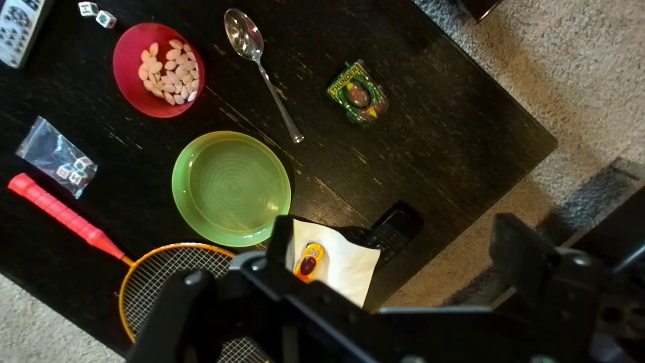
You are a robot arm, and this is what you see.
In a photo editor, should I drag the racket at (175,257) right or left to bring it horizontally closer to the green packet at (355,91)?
right
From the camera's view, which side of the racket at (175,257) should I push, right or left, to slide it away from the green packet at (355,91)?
right
